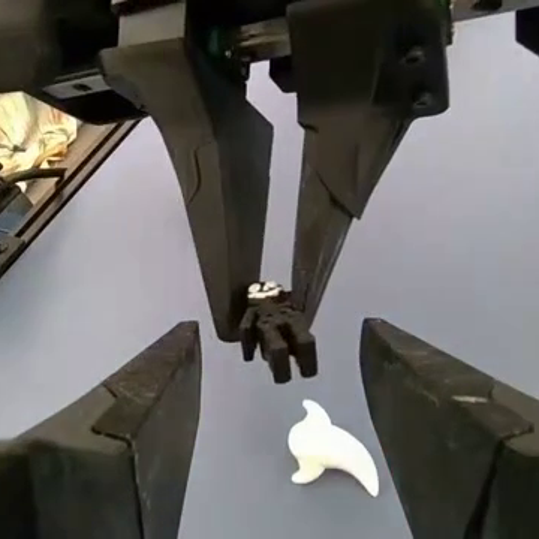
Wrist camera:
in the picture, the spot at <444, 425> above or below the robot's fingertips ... below
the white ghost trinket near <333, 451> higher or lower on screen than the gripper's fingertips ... lower
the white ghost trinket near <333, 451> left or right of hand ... right
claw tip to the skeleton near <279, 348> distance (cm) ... 0.3
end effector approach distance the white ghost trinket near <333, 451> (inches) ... 1.4
